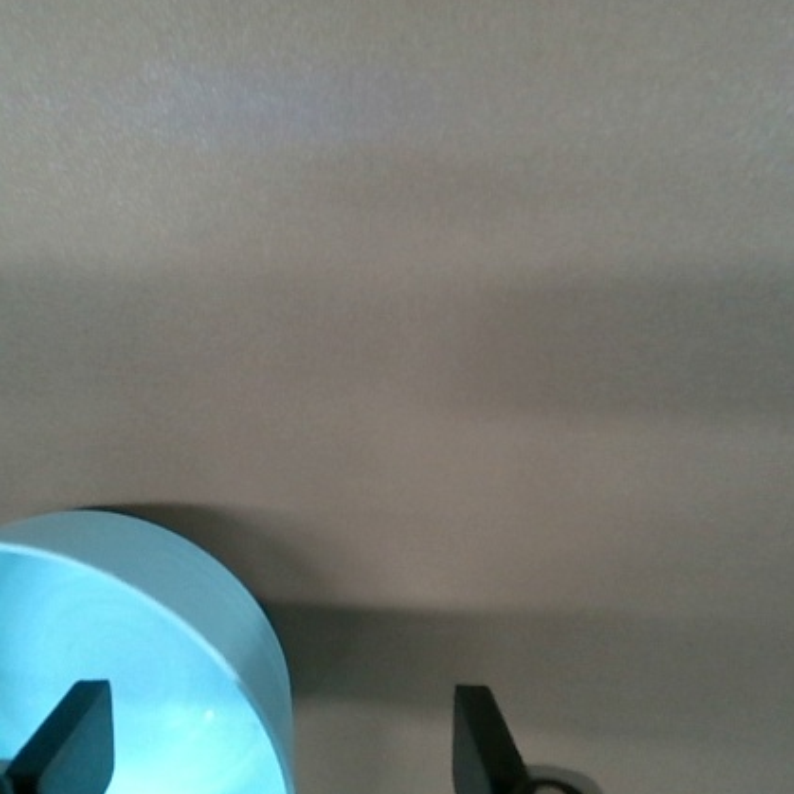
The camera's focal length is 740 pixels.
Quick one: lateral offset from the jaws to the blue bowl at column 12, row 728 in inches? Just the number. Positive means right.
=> -3.2
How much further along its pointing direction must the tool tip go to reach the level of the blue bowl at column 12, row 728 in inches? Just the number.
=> 1.6
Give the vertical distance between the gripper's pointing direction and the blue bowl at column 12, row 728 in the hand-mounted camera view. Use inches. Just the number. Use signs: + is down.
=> +1.0
